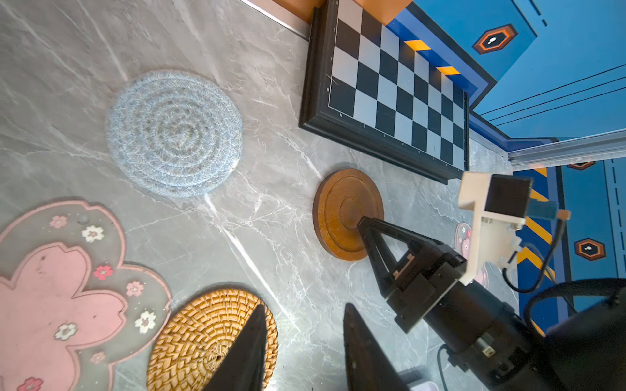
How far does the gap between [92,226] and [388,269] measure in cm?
26.0

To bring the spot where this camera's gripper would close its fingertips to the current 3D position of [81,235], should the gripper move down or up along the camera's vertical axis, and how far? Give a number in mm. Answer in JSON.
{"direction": "up", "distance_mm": 21}

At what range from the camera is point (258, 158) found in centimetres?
23.2

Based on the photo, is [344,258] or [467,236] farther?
[467,236]

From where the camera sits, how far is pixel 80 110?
16.6cm

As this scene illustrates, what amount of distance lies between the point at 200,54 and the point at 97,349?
243 mm

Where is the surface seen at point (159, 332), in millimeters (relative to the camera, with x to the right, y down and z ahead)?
(-118, 107, 178)

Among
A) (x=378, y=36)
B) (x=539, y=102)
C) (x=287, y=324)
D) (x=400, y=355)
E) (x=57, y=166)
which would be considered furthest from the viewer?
(x=539, y=102)

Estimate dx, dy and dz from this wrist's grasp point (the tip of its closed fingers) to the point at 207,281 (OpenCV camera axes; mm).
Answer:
(-88, 25, 105)

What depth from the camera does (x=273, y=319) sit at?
0.217m

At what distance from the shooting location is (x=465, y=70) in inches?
14.09

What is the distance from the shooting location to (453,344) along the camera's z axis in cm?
17.9

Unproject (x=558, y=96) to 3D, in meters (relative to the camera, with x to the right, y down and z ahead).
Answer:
(0.456, -0.160, 0.395)

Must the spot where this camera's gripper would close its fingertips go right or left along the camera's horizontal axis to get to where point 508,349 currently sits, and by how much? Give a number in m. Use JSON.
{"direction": "right", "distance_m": 0.147}

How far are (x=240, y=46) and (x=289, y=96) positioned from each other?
0.068 metres

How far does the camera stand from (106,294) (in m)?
0.164

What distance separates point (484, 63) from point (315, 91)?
298 millimetres

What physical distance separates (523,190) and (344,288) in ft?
0.643

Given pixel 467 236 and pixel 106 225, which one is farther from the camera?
pixel 467 236

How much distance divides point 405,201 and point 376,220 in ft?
0.403

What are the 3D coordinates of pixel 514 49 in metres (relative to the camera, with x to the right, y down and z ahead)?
(0.301, -0.191, 0.315)

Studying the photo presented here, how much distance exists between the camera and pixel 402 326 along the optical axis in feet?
0.592

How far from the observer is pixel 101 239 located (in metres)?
0.165

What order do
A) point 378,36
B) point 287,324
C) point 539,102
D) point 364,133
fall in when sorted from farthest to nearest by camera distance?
point 539,102 → point 378,36 → point 364,133 → point 287,324

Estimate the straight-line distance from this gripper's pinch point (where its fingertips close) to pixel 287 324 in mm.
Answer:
162

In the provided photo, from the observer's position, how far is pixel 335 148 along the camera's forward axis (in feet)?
0.939
